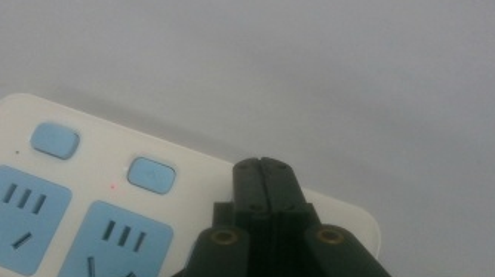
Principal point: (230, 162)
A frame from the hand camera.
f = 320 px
From the gripper camera's point of view, where exactly is the blue button? Please answer with x, y, z in cm using the axes x right, y up, z backward. [-3.2, -0.3, -12.8]
Identify the power strip and give its position relative to the camera as x, y, z in cm, using the axes x right, y up, z backward. [-6.4, -1.7, -12.3]
